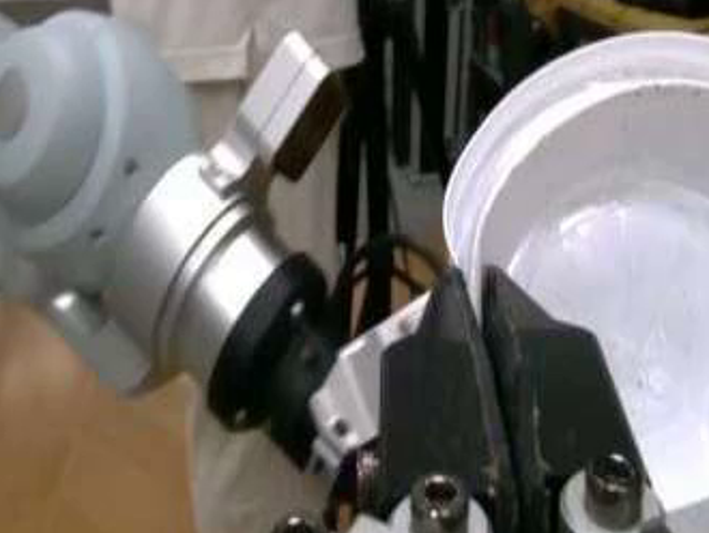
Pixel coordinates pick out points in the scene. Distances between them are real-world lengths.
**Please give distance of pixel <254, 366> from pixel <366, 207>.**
Roughly 752 millimetres.

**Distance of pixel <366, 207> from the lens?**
Roughly 1058 millimetres.

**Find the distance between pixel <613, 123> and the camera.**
Roughly 158 millimetres.

